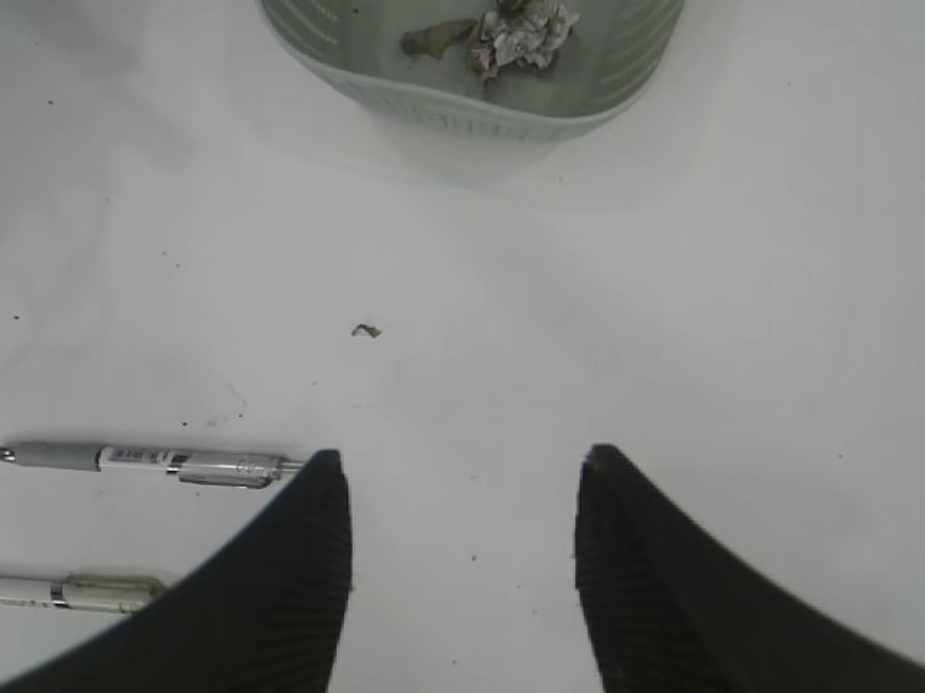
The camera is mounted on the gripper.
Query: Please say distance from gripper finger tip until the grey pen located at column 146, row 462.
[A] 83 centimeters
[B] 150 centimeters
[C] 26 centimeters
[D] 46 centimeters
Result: [C] 26 centimeters
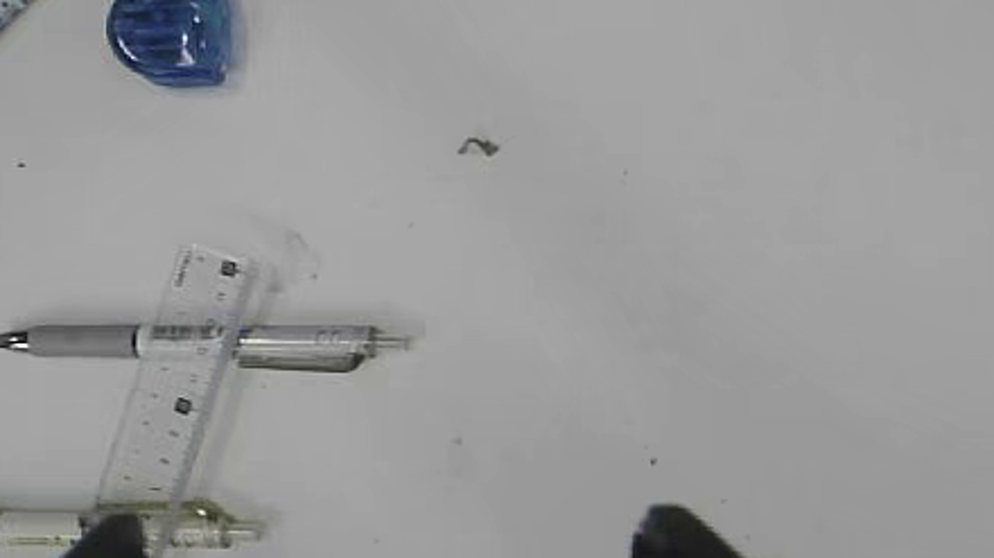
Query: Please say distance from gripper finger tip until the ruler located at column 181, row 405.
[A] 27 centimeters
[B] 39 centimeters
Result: [A] 27 centimeters
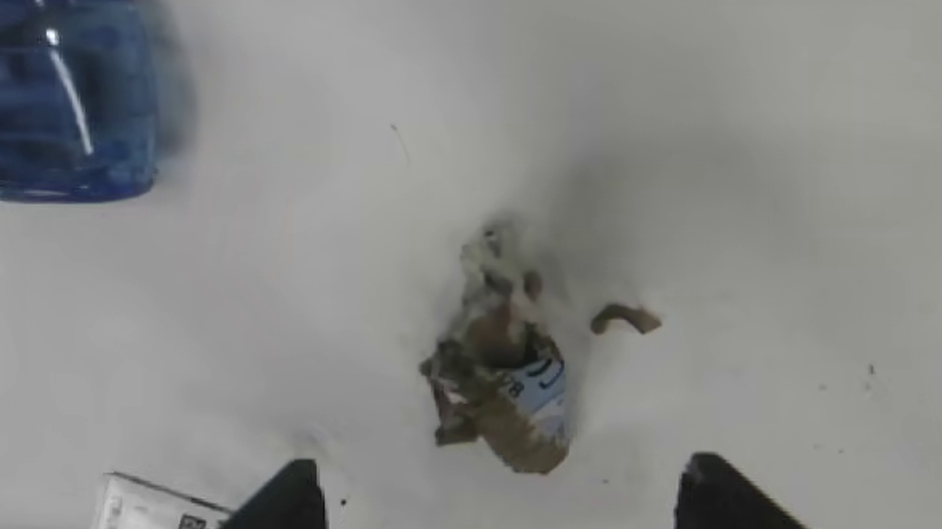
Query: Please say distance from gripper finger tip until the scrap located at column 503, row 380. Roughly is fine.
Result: 2 centimeters.
